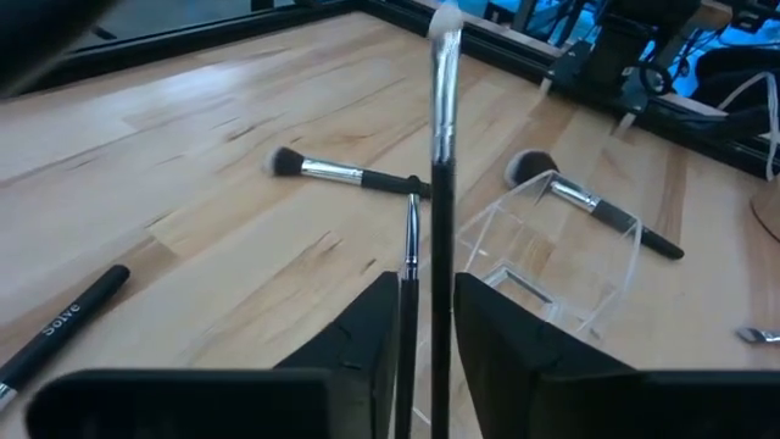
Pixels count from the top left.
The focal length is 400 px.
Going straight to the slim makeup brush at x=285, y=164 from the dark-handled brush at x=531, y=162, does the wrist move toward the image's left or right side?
Left
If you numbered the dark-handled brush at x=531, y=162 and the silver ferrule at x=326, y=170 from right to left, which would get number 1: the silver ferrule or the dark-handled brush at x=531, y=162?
The dark-handled brush
